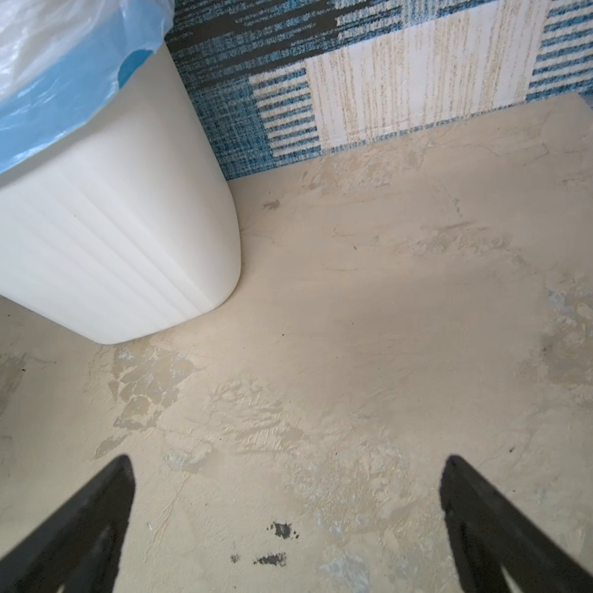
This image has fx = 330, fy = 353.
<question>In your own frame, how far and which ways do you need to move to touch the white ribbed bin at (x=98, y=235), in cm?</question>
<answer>You'd move 13.3 cm to the left, 1.4 cm up and 16.9 cm forward.</answer>
